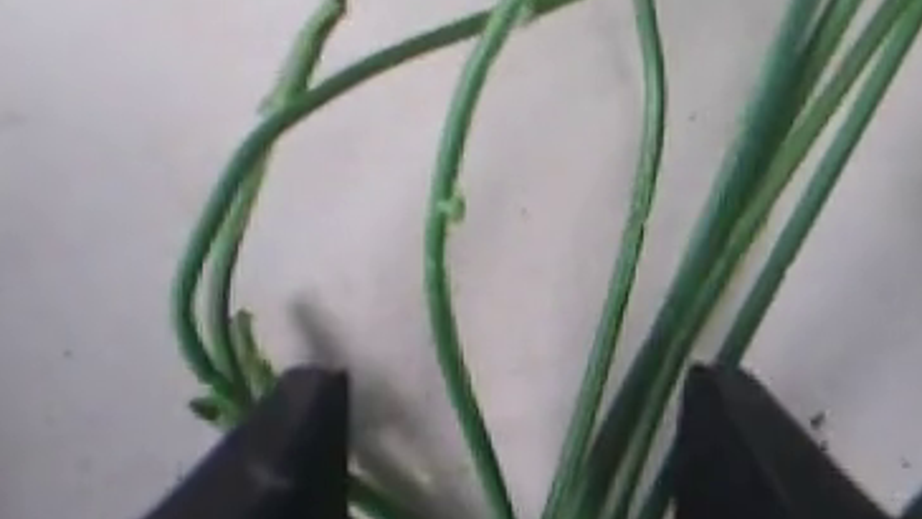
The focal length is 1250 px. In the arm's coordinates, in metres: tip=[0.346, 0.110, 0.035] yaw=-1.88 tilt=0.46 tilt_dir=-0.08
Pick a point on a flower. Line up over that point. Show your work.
Flower: pixel (609, 332)
Spot straight below the gripper: (557, 389)
Gap right in the picture ~ 0.008 m
Gap up in the picture ~ 0.008 m
Picture right, in the arm's axes = (cos(yaw), sin(yaw)) = (cos(-1.88), sin(-1.88)) = (-0.304, -0.953)
Picture up, in the arm's axes = (-sin(yaw), cos(yaw)) = (0.953, -0.304)
Move = gap right * picture right + gap up * picture up = 0.008 * (-0.304, -0.953) + 0.008 * (0.953, -0.304) = (0.005, -0.010) m
Target = tip + move = (0.346, 0.110) + (0.005, -0.010) = (0.351, 0.100) m
Distance to move = sqrt(0.005**2 + (-0.010)**2) = 0.011 m
Already lined up (within 0.02 m)? 0.011 < 0.02, so yes
